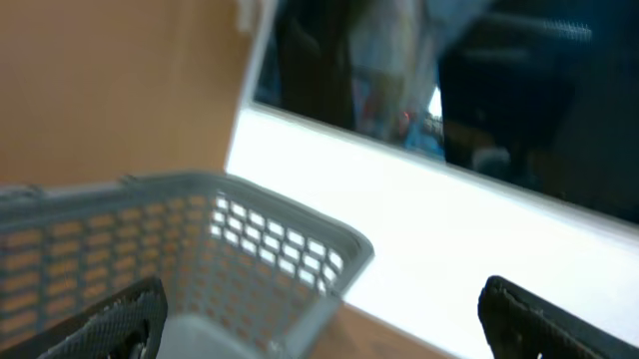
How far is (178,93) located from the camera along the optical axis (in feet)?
2.04

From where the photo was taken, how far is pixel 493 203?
62.8cm

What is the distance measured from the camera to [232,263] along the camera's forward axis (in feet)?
1.58

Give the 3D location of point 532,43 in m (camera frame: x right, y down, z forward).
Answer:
(0.395, -0.258, 0.602)

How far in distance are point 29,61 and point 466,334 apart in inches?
33.66

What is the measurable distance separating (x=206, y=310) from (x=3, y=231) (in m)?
0.30

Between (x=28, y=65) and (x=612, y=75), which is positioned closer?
(x=28, y=65)

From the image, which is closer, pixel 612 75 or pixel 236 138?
pixel 612 75

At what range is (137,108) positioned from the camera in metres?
0.55

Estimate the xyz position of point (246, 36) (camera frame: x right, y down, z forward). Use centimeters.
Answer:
(-17.7, -33.7, 75.3)

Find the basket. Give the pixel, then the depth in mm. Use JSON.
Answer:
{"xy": [281, 239], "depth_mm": 440}

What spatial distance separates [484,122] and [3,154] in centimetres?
76.3

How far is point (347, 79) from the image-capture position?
720 mm

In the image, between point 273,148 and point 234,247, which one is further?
point 273,148

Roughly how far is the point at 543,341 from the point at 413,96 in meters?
0.66

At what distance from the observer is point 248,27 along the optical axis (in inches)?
29.41

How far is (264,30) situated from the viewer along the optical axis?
2.543 feet

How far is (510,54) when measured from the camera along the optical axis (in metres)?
0.61
